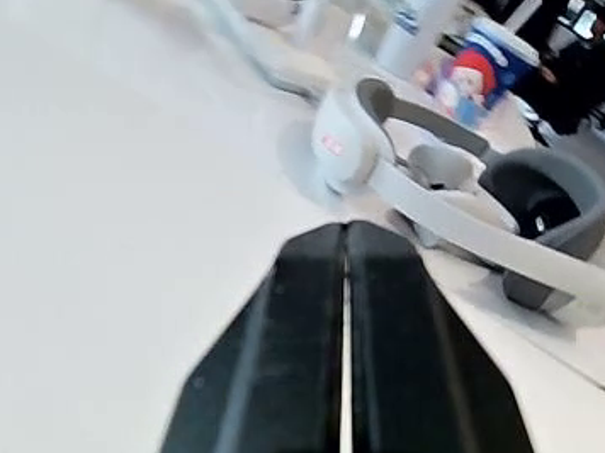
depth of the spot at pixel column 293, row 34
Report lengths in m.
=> Approximately 0.580m
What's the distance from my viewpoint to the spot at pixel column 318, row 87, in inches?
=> Approximately 21.8in
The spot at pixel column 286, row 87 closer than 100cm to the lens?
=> Yep
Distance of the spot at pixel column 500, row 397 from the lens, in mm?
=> Approximately 62mm
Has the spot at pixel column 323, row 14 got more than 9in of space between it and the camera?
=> Yep
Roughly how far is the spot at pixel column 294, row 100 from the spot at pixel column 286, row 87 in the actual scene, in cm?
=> Approximately 1.9cm
